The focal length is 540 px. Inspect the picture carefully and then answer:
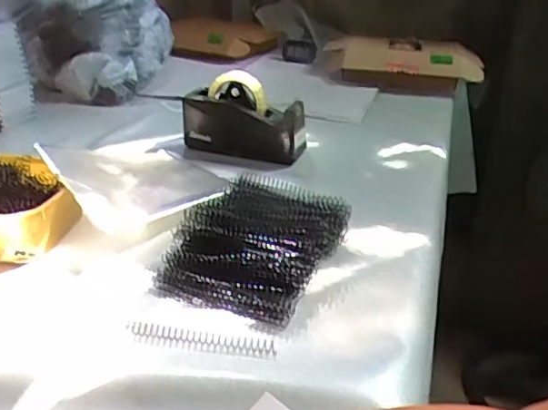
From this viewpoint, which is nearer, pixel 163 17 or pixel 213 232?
pixel 213 232

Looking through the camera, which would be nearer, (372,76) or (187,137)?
(187,137)

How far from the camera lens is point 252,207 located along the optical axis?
66.1cm

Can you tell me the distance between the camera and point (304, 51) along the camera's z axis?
1.628 meters

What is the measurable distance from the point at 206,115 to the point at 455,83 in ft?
2.509

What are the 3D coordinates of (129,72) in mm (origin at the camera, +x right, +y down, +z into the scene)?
(-325, -299, 1200)

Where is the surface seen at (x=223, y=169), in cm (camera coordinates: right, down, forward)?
(-8.4, -5.9, 88.8)

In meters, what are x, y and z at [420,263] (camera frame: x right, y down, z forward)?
(0.176, 0.071, 0.658)

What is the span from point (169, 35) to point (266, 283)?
3.160ft

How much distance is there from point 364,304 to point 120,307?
26.4 centimetres

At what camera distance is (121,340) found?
533 mm

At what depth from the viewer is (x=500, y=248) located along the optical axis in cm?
170.8

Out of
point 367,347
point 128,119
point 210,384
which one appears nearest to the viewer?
point 210,384

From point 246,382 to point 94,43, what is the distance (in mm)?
958

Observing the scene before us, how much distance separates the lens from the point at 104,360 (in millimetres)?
526

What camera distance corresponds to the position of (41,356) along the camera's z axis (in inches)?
21.50

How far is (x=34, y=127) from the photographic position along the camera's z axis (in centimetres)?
107.0

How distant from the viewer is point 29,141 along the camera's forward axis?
1063mm

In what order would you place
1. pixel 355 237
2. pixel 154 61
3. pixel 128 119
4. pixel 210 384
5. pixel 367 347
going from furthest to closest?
pixel 154 61
pixel 128 119
pixel 355 237
pixel 367 347
pixel 210 384

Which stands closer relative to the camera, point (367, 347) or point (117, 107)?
point (367, 347)

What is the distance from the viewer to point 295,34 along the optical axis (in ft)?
5.322

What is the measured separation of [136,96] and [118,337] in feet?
2.572

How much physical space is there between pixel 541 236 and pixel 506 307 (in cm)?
25.1
